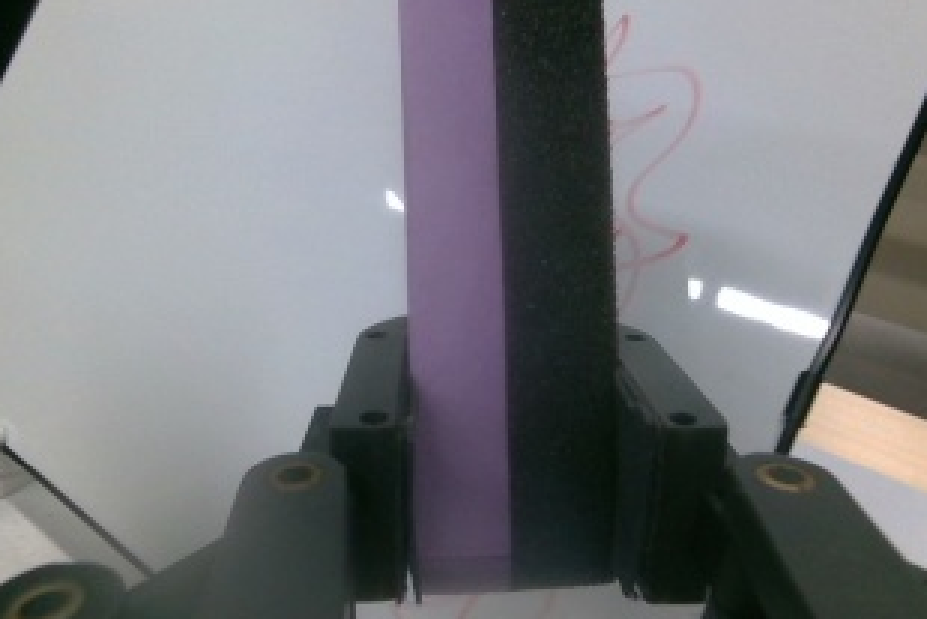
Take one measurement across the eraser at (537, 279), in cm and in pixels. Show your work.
True span ≈ 2.8 cm
Opposite edges: (409, 283), (612, 278)
Span in the image = √((612 − 409)² + (283 − 278)²) = 203 px
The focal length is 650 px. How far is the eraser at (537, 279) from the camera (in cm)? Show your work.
Distance = focal length × true span / span in the image = 650 × 2.8 / 203 = 9.0 cm
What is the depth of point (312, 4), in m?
0.255
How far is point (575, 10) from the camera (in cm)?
9.0
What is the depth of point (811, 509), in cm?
6.6
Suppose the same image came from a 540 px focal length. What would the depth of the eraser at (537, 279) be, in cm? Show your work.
Distance = focal length × true span / span in the image = 540 × 2.8 / 203 = 7.4 cm
